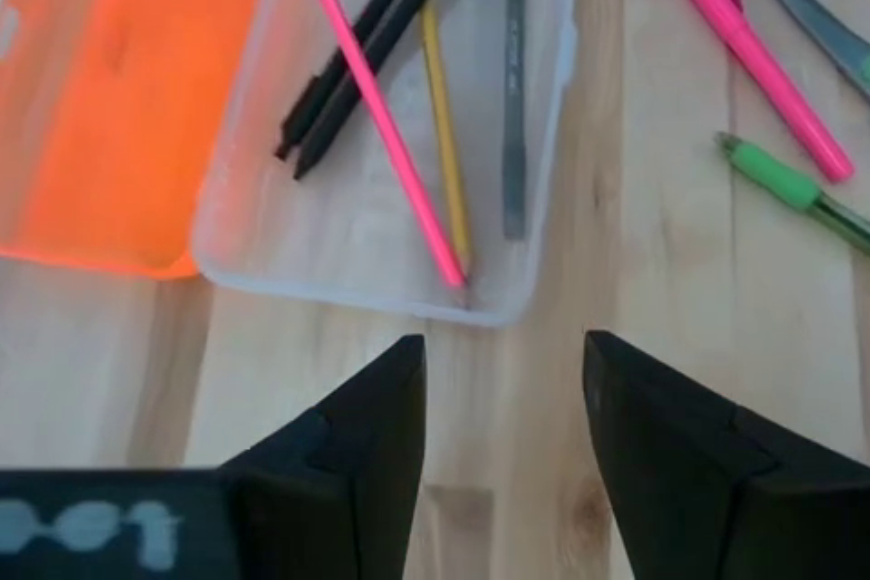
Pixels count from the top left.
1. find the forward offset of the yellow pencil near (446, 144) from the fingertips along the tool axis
about 15.9 cm
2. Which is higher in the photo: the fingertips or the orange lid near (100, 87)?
the orange lid near (100, 87)
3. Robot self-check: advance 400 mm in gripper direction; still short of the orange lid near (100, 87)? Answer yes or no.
no
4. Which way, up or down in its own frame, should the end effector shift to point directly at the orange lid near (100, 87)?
up
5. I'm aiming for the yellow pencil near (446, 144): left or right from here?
left
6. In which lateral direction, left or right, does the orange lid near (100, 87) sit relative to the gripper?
left
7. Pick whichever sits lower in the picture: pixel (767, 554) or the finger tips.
pixel (767, 554)
